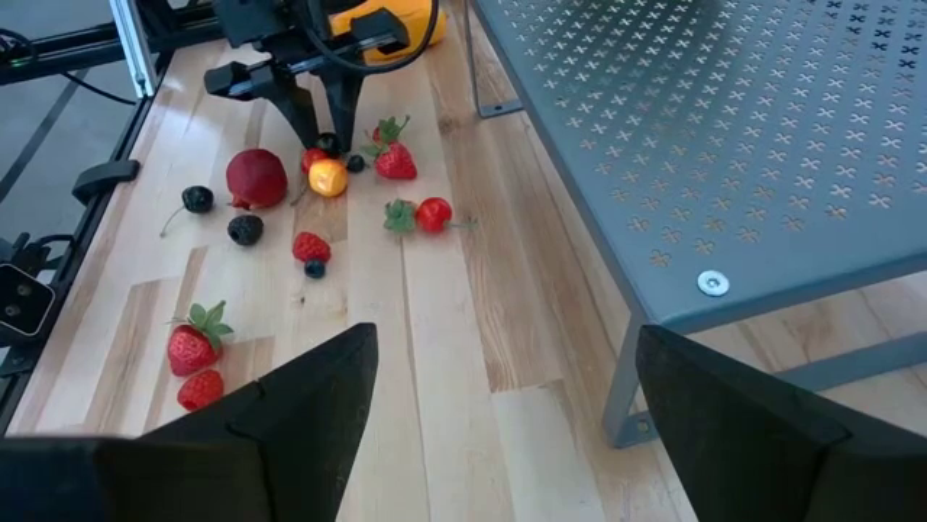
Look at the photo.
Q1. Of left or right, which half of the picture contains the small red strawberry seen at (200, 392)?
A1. Left.

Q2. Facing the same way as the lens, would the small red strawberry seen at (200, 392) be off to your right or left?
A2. Left.

